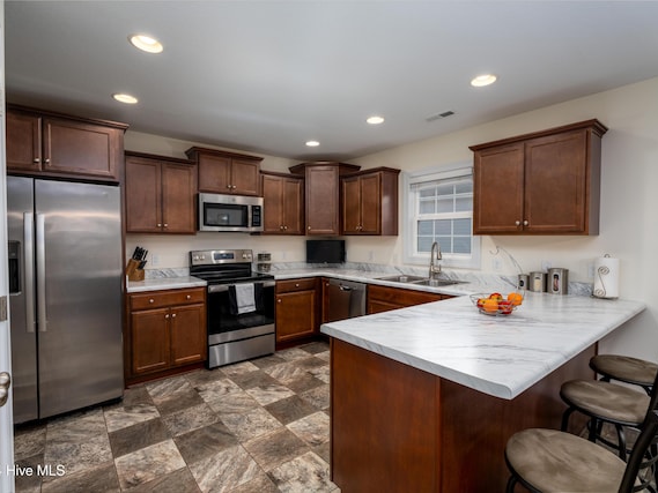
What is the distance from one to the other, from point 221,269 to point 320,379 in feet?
5.96

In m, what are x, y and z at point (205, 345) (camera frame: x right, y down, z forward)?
(-1.25, 1.01, 3.37)

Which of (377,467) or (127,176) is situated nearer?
(377,467)

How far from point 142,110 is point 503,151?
3.18 meters

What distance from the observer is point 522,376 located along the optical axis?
1092 mm

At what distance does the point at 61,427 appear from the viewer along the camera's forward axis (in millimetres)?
2397

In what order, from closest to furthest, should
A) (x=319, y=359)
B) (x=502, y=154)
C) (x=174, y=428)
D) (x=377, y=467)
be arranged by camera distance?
1. (x=377, y=467)
2. (x=174, y=428)
3. (x=502, y=154)
4. (x=319, y=359)

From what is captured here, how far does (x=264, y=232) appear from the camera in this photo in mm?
4193

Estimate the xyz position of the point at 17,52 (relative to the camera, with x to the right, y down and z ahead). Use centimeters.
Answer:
(-189, -118, 202)

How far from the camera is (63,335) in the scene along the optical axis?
247 cm

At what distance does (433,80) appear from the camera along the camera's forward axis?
238cm

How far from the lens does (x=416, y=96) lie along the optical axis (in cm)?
267

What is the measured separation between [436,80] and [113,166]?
2.62 metres

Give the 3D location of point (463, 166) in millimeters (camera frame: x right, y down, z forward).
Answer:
(1415, -843, 3501)

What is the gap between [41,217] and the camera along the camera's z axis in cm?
234

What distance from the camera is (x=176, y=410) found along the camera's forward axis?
8.56 feet

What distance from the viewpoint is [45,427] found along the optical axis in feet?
7.87

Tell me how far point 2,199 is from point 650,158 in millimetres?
3776

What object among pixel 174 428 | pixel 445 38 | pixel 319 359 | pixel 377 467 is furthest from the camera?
pixel 319 359

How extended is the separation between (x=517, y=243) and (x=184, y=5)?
310cm

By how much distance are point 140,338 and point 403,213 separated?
3.13 m

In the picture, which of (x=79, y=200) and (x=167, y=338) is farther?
(x=167, y=338)

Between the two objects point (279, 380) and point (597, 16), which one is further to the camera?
point (279, 380)
